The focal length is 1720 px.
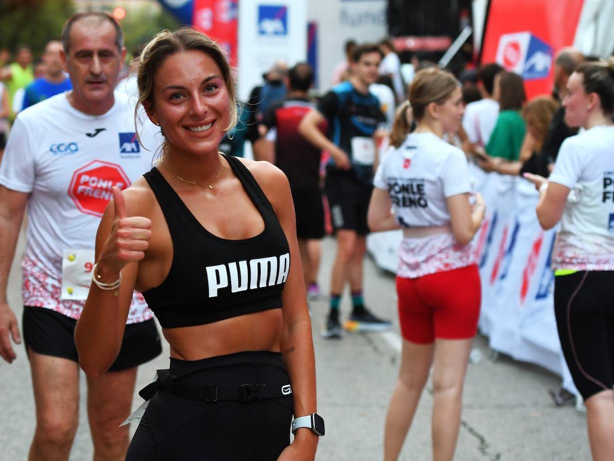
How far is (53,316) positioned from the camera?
6.84m

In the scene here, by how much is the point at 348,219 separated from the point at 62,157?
25.8 feet

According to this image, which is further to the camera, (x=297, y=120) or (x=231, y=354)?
(x=297, y=120)

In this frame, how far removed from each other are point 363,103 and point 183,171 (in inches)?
386

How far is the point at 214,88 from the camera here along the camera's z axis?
4788mm

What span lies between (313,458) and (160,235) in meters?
0.85

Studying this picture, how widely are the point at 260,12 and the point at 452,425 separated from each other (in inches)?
805

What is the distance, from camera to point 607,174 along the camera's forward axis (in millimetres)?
7663

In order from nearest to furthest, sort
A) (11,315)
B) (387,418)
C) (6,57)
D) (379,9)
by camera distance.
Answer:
(11,315)
(387,418)
(379,9)
(6,57)

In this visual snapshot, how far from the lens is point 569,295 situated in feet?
25.5

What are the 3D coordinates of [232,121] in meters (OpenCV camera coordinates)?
(-0.21, -0.31, 4.92)

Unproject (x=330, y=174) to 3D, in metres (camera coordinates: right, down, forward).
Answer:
(0.20, -0.48, 14.88)

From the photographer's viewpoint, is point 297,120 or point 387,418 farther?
point 297,120

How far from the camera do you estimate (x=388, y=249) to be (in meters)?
19.0

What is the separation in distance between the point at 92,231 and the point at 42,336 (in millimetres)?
492

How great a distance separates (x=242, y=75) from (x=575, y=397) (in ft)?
20.8

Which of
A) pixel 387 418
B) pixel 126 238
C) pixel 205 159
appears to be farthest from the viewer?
pixel 387 418

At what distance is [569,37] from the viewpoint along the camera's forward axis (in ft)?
53.6

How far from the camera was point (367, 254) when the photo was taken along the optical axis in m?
22.2

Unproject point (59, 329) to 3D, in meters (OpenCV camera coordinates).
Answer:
(-0.98, 0.39, 6.82)

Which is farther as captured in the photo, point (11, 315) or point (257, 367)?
point (11, 315)

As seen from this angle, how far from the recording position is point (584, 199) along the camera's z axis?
25.5ft

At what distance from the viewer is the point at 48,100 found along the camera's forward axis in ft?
23.6
